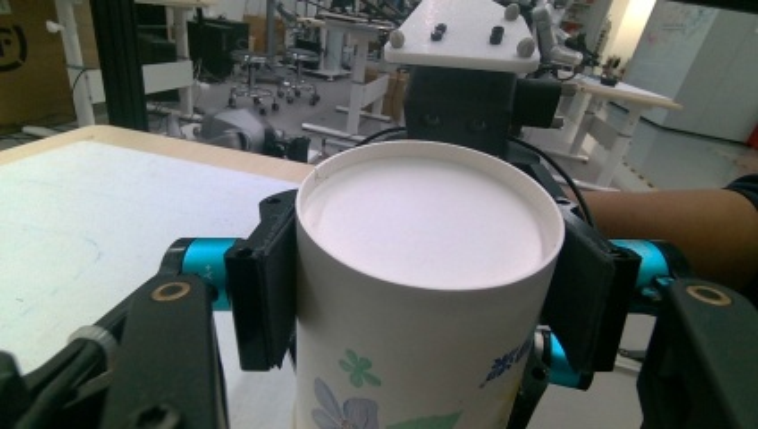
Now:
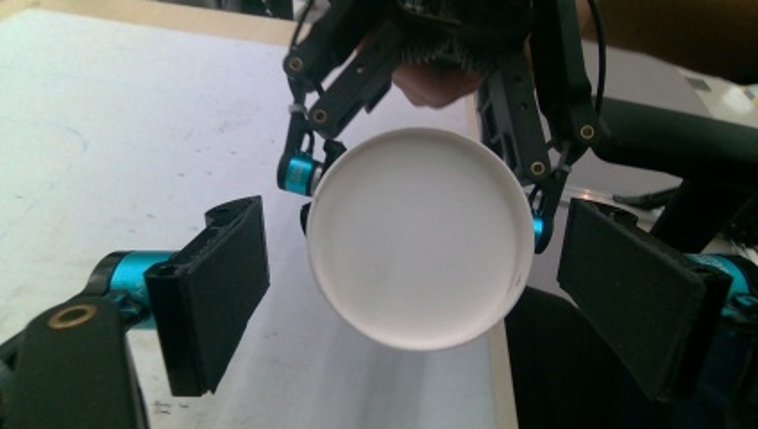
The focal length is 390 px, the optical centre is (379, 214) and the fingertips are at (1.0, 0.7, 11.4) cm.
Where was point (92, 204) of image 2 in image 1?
[89, 312]
